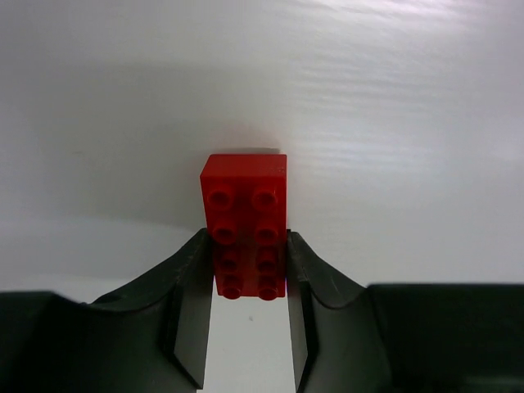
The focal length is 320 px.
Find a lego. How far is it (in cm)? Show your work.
Pixel: (244, 191)
Edge pixels: (207, 227), (285, 227)
Size in pixels = 285 - 207 = 78 px
True size: about 3.1 cm
Distance from the camera = focal length * true size / size in pixels = 320 * 3.1 / 78 = 12.7 cm
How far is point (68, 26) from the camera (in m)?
0.101
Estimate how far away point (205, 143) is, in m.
0.129
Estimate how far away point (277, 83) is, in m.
0.118
